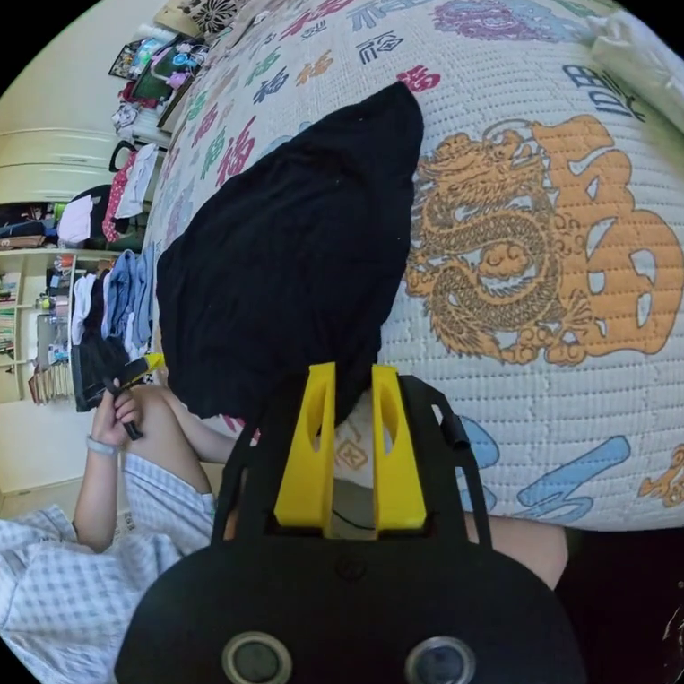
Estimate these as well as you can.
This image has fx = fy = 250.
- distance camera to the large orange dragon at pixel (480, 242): 13 cm
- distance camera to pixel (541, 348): 11 cm
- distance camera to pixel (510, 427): 11 cm
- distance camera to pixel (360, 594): 3 cm
